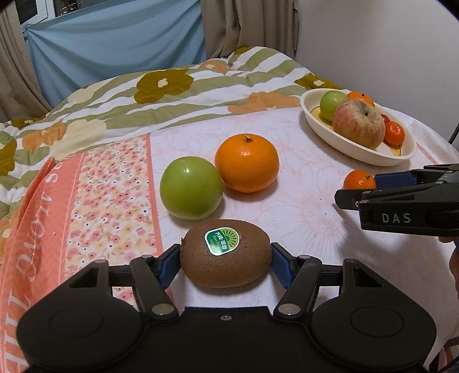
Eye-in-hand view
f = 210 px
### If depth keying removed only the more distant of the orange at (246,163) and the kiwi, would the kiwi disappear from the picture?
no

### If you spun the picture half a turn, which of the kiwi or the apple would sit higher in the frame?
the kiwi

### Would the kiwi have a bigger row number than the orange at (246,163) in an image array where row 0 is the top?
yes

